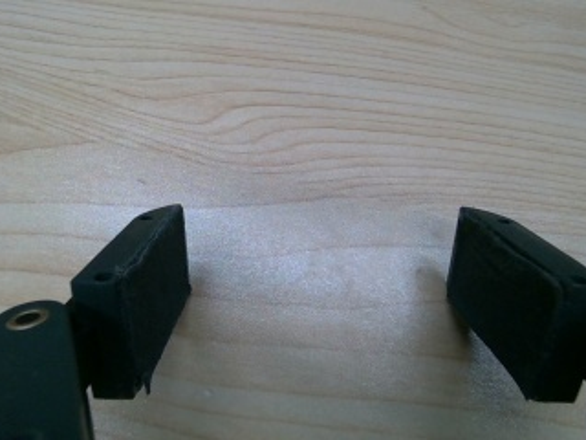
Relative to the camera, the spot at pixel x=500, y=283 sits at a depth of 0.082 m.
In this image, the depth of the spot at pixel x=326, y=178 is roughly 0.134 m.
From the look of it, the spot at pixel x=167, y=87 is 0.154 m from the camera.
The camera is separated from the spot at pixel x=72, y=96 by 0.152 m.
In the real scene, the spot at pixel x=500, y=283 and the spot at pixel x=326, y=178 are separated by 0.067 m, point to point.
In camera coordinates, the spot at pixel x=237, y=349 has a depth of 0.113 m.
